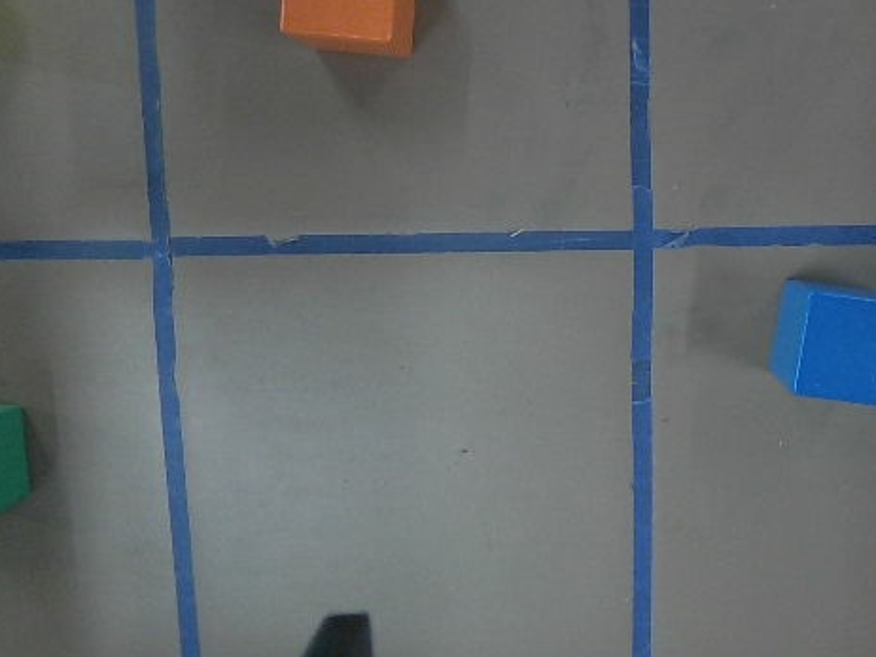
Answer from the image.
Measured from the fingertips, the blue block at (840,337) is 0.265 meters away.
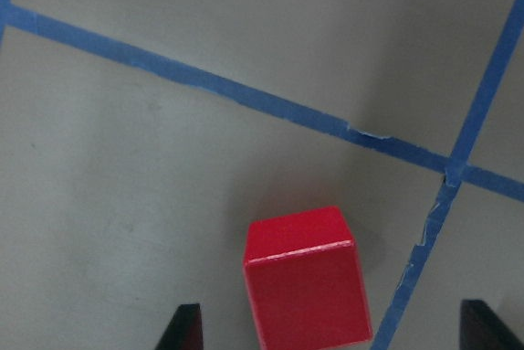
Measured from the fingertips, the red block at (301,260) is 0.025 meters away.
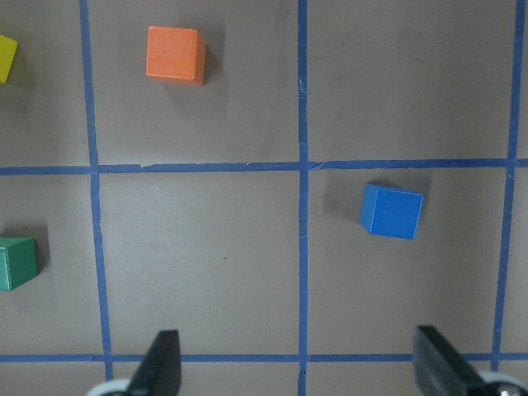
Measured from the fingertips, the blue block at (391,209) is 0.266 meters away.
